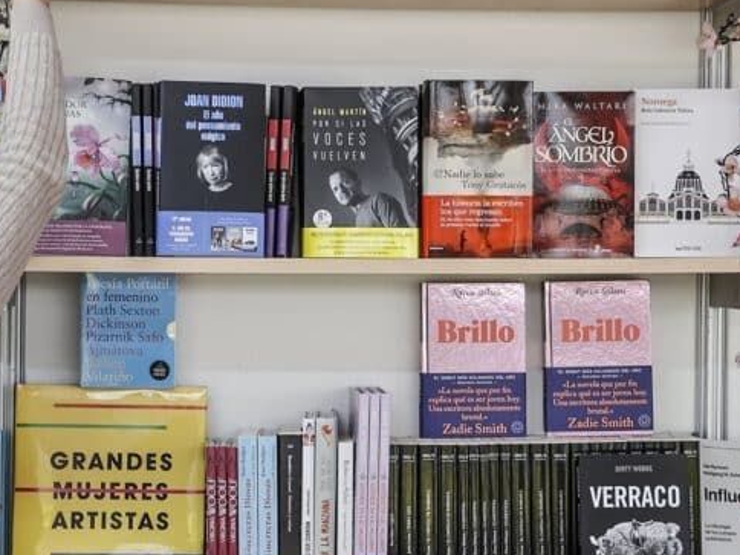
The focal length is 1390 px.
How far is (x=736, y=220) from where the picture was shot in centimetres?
225

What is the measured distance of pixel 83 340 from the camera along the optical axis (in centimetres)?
222

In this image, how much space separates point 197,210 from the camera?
2146 mm

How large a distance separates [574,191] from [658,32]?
0.35m

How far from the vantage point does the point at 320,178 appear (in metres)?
2.18

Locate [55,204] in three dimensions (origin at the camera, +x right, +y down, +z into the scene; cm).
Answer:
(-37, -9, 164)

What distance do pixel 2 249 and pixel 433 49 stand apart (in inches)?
40.7

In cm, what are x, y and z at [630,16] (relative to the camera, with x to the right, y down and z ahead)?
(44, -45, 239)

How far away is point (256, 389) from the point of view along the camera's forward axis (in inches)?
92.0

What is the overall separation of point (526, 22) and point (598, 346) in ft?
1.85

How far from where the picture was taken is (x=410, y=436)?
2.35 meters

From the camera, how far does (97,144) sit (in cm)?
215

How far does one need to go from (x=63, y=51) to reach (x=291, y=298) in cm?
56

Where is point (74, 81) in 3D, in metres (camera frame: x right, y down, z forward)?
(-0.46, -0.31, 2.17)

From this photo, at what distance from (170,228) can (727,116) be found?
92 cm

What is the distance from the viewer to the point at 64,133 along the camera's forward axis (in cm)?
166

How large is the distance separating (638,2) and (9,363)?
1194 millimetres

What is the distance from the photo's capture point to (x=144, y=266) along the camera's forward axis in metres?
2.08
